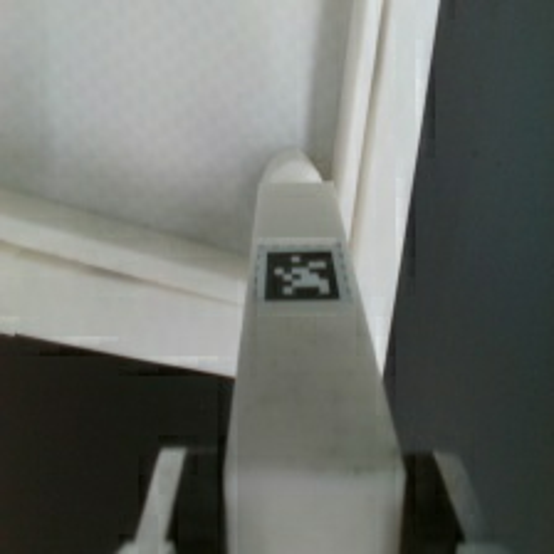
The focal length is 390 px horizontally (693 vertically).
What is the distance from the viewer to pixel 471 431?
23.7cm

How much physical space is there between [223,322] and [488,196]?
14.7 centimetres

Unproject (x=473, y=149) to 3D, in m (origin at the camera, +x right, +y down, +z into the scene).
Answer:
(0.102, -0.037, 0.208)

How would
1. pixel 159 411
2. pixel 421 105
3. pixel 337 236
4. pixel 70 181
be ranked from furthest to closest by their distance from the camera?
pixel 159 411 > pixel 70 181 > pixel 421 105 > pixel 337 236

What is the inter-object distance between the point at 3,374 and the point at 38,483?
0.04m

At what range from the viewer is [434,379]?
0.23 m

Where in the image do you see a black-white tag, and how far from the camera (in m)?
(302, 275), 0.105 m

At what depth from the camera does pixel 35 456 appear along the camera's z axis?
0.723 feet

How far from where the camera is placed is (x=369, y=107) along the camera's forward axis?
17.2 centimetres

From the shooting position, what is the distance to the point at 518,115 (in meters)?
0.21

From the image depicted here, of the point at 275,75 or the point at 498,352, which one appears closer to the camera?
the point at 275,75

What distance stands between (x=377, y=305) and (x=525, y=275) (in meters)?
0.10

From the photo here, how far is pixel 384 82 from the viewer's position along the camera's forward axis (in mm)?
170

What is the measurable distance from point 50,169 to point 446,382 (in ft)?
0.73

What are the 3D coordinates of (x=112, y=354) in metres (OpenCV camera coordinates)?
(-0.092, 0.025, 0.213)

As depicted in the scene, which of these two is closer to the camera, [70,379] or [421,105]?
[421,105]

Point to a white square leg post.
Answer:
(312, 396)

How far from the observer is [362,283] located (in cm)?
18.6

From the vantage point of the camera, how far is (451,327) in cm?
22.5
